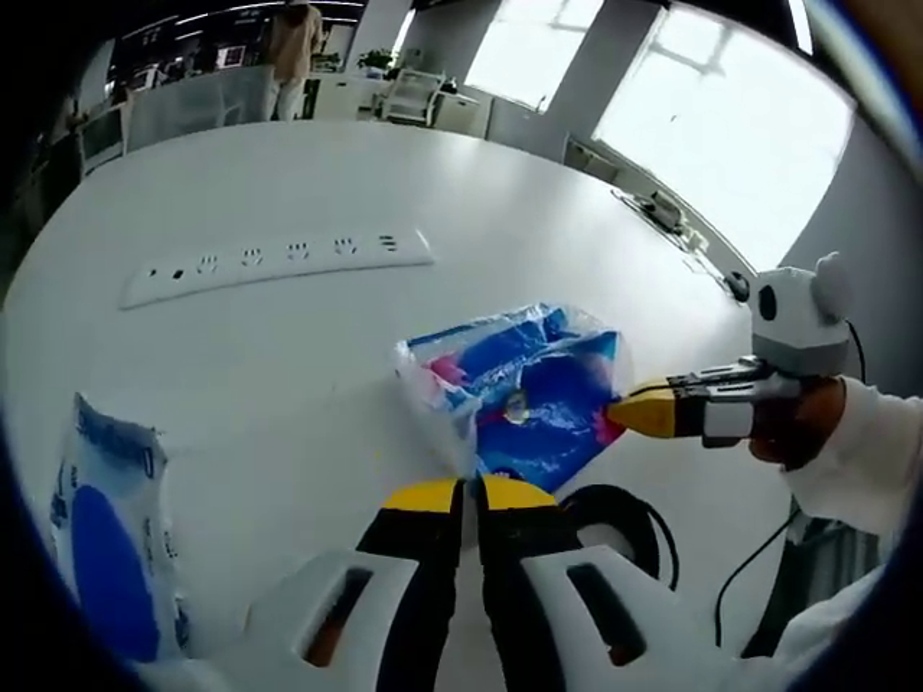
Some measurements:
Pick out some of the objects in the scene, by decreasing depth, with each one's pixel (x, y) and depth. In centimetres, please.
- white office chair: [411, 98]; 214.2 cm
- white power strip: [244, 271]; 18.4 cm
- blue white package: [525, 394]; 15.4 cm

